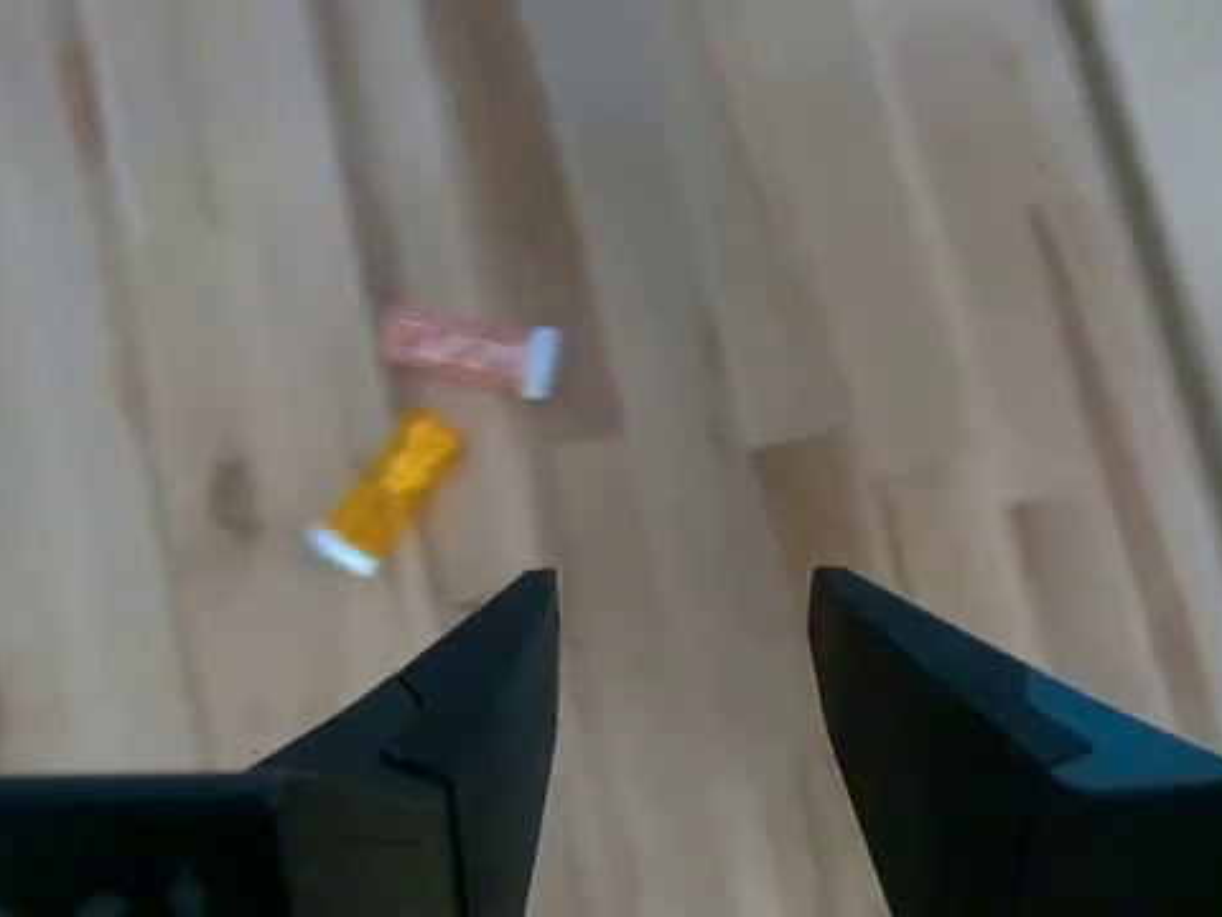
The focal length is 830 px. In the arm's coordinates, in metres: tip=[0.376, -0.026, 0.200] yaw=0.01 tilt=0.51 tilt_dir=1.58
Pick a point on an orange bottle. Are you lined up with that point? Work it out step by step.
Orange bottle: at (357, 533)
Spot straight below the gripper: (650, 589)
Error right in the image ~ -0.105 m
Error up in the image ~ 0.019 m
Image right, in the arm's axes = (cos(yaw), sin(yaw)) = (cos(0.01), sin(0.01)) = (1.000, 0.010)
Image up, in the arm's axes = (-sin(yaw), cos(yaw)) = (-0.010, 1.000)
Move = error right * image right + error up * image up = -0.105 * (1.000, 0.010) + 0.019 * (-0.010, 1.000) = (-0.105, 0.018) m
Goal = tip + move = (0.376, -0.026) + (-0.105, 0.018) = (0.271, -0.008) m
Length of the move = sqrt((-0.105)**2 + 0.018**2) = 0.107 m
Lined up (within 0.02 m)? 0.107 >= 0.02, so no
